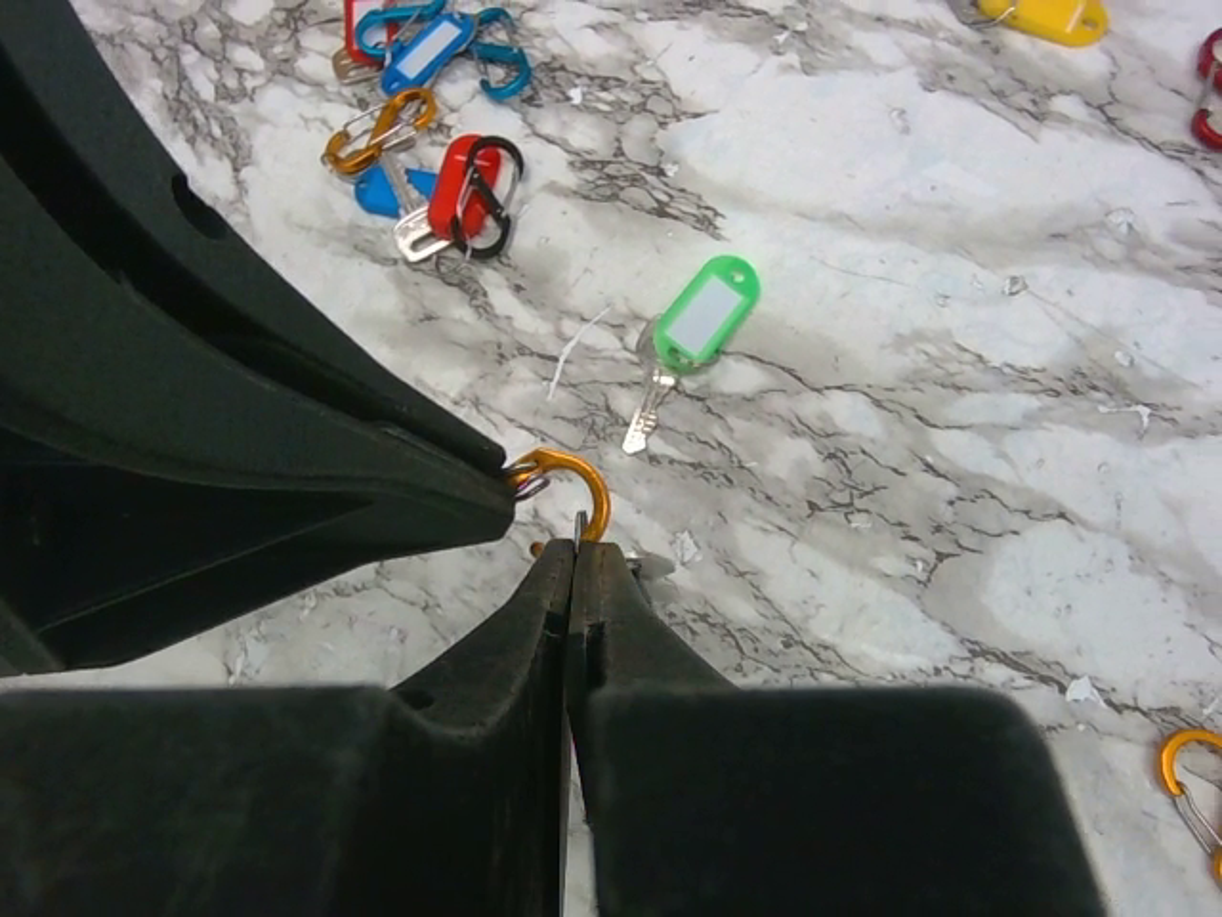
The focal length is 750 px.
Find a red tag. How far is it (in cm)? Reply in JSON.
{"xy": [451, 176], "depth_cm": 29.2}
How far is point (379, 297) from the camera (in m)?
0.291
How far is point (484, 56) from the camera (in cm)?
31.5
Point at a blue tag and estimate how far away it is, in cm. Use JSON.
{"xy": [413, 65], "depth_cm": 31.7}
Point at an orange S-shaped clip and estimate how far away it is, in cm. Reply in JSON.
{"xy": [388, 132], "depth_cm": 30.4}
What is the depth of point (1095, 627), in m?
0.222
